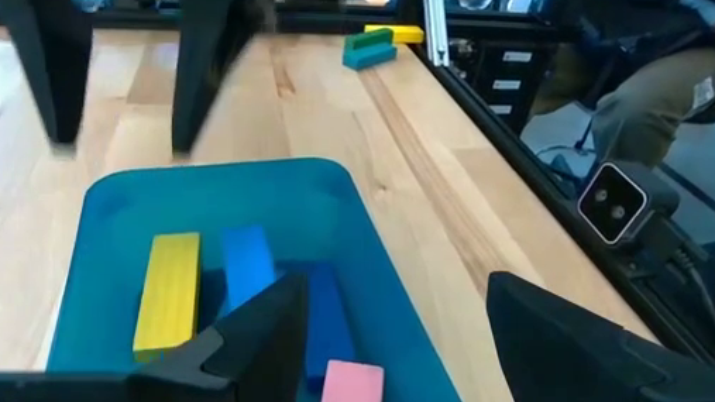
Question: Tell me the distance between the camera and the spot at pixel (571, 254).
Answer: 31.7 cm.

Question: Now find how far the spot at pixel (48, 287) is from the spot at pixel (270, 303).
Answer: 22.4 cm.

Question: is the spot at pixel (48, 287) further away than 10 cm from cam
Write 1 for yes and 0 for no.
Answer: 1

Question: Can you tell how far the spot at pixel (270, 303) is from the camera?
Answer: 8.2 cm.

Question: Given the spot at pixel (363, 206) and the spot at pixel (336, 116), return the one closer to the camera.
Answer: The spot at pixel (363, 206).

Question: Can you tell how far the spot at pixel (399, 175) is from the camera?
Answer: 36.9 cm.

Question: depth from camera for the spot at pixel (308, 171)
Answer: 25.2 cm.

